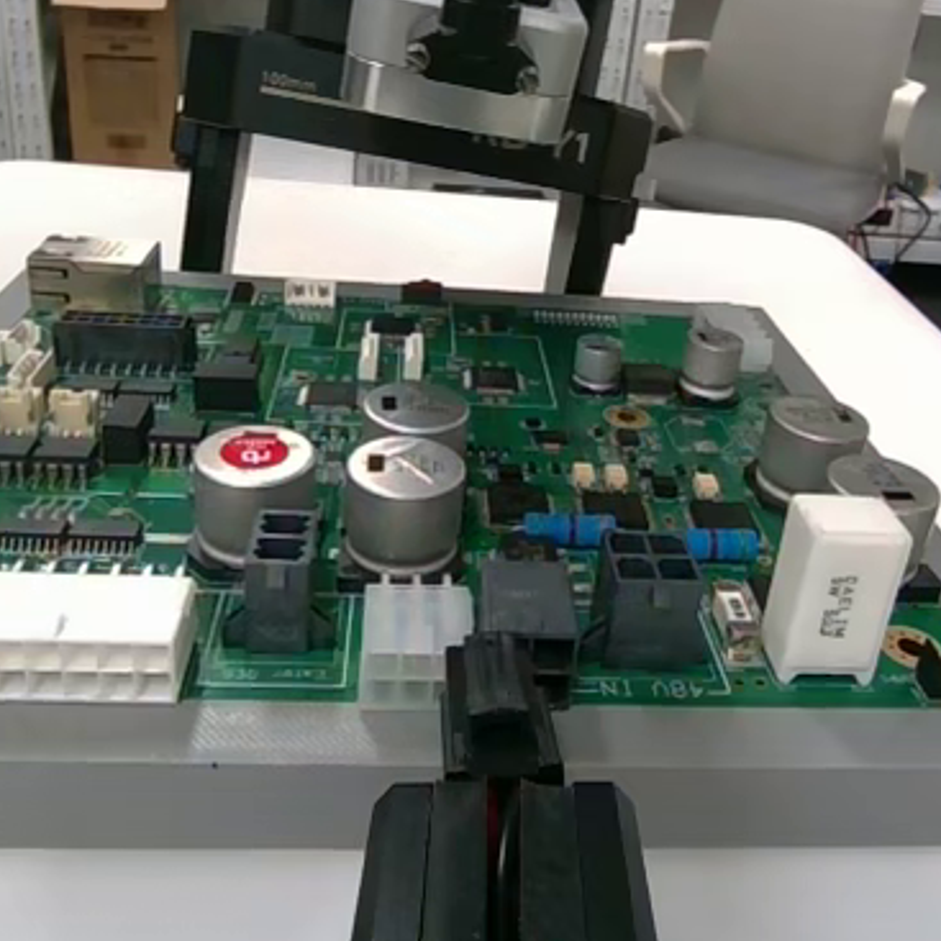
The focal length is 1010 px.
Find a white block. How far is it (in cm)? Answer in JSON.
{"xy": [834, 583], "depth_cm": 13.2}
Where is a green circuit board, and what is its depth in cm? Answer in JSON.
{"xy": [539, 424], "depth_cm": 19.6}
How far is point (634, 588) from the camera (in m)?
0.132
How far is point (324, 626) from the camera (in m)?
0.134
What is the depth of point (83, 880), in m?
0.131
